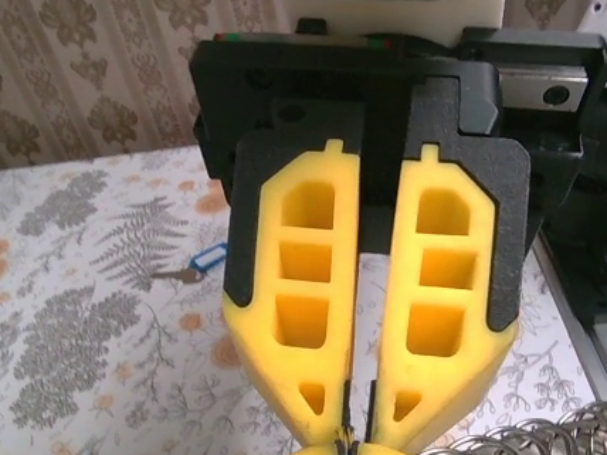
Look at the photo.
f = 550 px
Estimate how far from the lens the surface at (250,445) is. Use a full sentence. Relative to the camera, the surface at (250,445) sits at a depth of 36.6 cm.
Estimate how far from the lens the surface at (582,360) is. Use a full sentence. Relative to the camera, the surface at (582,360) sits at a depth of 37.5 cm.
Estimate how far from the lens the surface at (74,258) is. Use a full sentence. Relative to the camera, the surface at (74,258) sits at a depth of 57.2 cm.
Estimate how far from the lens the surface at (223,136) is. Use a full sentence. Relative to the camera, the surface at (223,136) sits at a depth of 14.5 cm.
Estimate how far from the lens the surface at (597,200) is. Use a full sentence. Relative to the camera, the surface at (597,200) sits at a depth of 41.4 cm.
